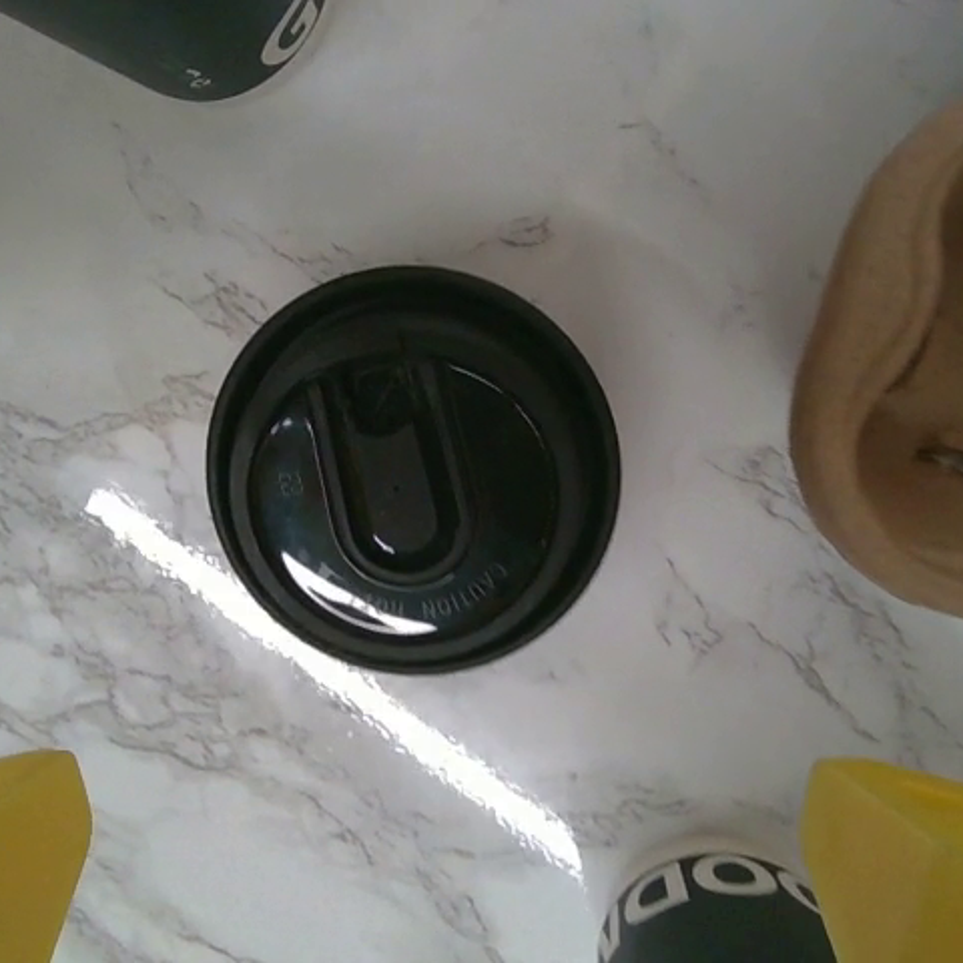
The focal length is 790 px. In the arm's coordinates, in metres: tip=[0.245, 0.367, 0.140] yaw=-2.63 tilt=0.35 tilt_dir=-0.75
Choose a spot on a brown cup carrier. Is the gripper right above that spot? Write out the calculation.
Brown cup carrier: at (951, 384)
Going straight down, the gripper lands at: (482, 630)
Offset right in the picture ≈ 0.109 m
Offset up in the picture ≈ 0.050 m
Picture right, in the arm's axes = (cos(yaw), sin(yaw)) = (cos(-2.63), sin(-2.63)) = (-0.872, -0.490)
Picture up, in the arm's axes = (-sin(yaw), cos(yaw)) = (0.490, -0.872)
Move = offset right * picture right + offset up * picture up = 0.109 * (-0.872, -0.490) + 0.050 * (0.490, -0.872) = (-0.071, -0.097) m
Goal = tip + move = (0.245, 0.367) + (-0.071, -0.097) = (0.174, 0.270) m
Distance to move = sqrt((-0.071)^2 + (-0.097)^2) = 0.120 m
Lined up (within 0.02 m)? 0.120 >= 0.02, so no
